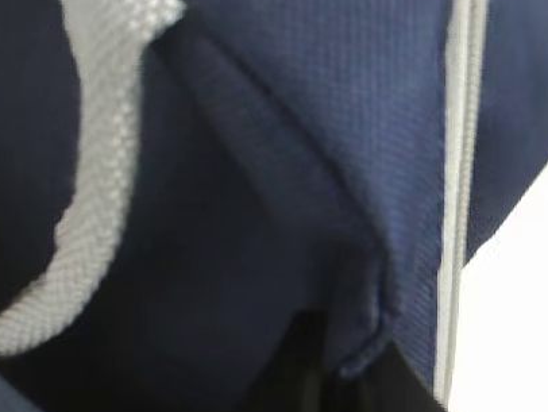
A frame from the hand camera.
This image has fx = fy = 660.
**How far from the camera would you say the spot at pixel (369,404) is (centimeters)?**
Approx. 9 cm

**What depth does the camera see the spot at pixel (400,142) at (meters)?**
Approx. 0.10 m

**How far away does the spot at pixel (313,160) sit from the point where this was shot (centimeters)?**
Approx. 10 cm

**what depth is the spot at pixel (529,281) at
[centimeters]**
Approx. 42 cm

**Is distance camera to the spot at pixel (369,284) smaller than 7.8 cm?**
Nope

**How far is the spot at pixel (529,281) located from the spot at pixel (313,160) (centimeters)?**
Approx. 37 cm

